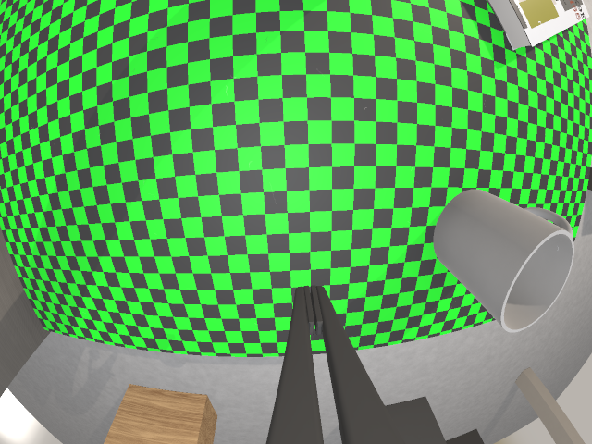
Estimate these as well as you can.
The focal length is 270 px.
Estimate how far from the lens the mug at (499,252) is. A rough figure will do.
15 cm
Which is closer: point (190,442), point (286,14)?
point (286,14)
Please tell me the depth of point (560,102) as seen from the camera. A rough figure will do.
19 cm
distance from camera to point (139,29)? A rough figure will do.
16 cm
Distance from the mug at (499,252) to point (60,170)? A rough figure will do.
40 cm
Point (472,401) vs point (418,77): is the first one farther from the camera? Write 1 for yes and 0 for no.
1
